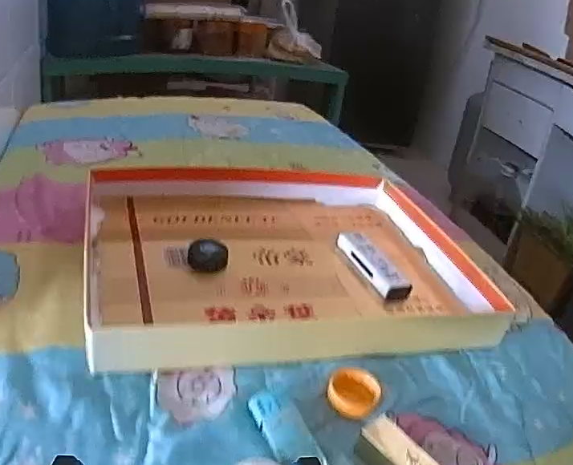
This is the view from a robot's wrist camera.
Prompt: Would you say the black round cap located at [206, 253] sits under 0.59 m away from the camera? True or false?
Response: True

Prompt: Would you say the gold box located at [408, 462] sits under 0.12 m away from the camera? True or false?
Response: False

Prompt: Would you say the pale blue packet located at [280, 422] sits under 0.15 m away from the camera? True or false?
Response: False

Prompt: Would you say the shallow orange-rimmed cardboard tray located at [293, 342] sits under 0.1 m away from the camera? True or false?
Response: False

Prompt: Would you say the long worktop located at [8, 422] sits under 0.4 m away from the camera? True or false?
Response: True

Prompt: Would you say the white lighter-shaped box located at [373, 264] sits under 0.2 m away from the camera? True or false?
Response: False

